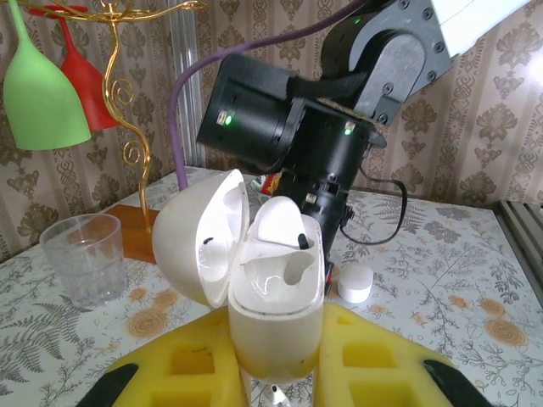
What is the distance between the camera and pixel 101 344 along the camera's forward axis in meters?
0.344

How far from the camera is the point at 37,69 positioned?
0.374 meters

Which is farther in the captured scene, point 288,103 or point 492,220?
point 492,220

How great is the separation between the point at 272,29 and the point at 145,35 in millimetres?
268

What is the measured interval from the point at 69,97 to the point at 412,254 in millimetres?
515

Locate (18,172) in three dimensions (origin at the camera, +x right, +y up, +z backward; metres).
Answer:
(-0.385, 0.047, -0.491)

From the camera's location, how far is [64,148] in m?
0.556

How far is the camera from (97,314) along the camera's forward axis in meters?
0.383

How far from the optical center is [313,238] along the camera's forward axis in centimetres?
8.5

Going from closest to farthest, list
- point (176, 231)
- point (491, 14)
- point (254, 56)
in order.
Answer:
point (176, 231) → point (491, 14) → point (254, 56)

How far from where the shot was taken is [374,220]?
59.8cm

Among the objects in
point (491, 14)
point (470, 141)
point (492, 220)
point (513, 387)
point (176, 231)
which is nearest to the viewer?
point (176, 231)

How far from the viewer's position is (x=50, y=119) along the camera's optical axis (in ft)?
1.264

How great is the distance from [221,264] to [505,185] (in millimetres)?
772

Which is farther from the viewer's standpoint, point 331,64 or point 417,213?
point 417,213

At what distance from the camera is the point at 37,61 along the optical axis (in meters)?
0.376

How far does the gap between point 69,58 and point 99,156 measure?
196mm

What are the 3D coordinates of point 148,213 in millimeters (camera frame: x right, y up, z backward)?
(-199, -15, -524)

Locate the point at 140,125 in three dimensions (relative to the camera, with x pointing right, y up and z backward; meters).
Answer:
(-0.290, 0.169, -0.713)

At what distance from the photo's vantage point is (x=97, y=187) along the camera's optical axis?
63.1cm

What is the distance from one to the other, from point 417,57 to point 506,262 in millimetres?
421

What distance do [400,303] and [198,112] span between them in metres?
0.669

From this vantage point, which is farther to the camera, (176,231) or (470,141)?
(470,141)
